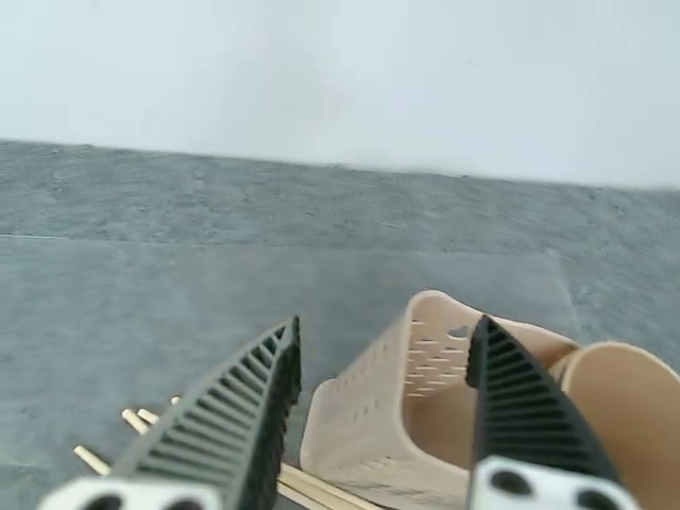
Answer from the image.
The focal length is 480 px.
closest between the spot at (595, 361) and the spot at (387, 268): spot at (595, 361)
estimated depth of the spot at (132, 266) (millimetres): 349
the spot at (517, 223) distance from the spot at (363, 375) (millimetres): 319
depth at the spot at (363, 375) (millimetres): 251
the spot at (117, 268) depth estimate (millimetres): 345
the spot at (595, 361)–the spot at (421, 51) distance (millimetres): 251
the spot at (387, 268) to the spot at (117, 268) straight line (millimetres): 215
